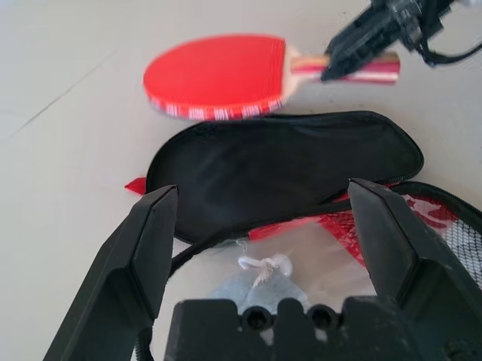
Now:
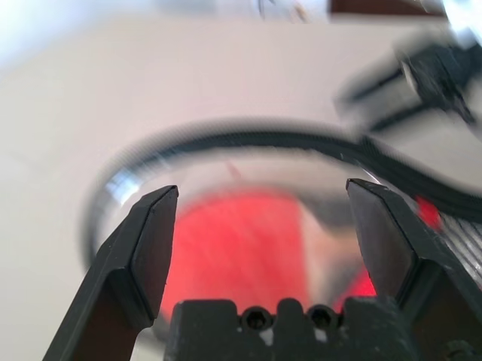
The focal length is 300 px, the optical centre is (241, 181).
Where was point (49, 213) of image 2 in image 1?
[37, 152]
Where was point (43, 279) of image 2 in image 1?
[43, 209]
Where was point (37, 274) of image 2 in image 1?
[36, 205]
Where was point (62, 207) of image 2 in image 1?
[50, 147]
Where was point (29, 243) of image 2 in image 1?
[23, 180]
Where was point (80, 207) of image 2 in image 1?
[68, 144]
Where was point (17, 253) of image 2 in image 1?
[13, 189]
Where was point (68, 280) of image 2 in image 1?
[68, 208]
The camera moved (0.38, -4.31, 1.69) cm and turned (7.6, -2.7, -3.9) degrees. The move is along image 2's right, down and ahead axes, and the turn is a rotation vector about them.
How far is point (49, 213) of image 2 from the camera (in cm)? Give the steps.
In image 1: (37, 152)
Lens distortion: small
With the camera's turn undone = (37, 152) rotated by (-7.6, 2.7, 3.9) degrees = (59, 179)
Parallax in y = 179 − 213 = -34 px
Pixels from centre = 179 − 181 = -2 px
Depth = (focal length × move down − pixels from centre × move ahead) ÷ parallax = (300 × (-4.31) − (-2) × 1.69) ÷ (-34) = (-1293 − (-3.38)) ÷ (-34) = -1289.62 ÷ (-34) = 37.9 cm
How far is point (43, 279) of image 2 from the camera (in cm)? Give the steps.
In image 1: (43, 209)
Lens distortion: small
With the camera's turn undone = (43, 209) rotated by (-7.6, 2.7, 3.9) degrees = (57, 235)
Parallax in y = 235 − 279 = -44 px
Pixels from centre = 235 − 181 = 54 px
Depth = (focal length × move down − pixels from centre × move ahead) ÷ parallax = (300 × (-4.31) − 54 × 1.69) ÷ (-44) = (-1293 − 91.26) ÷ (-44) = -1384.26 ÷ (-44) = 31.5 cm
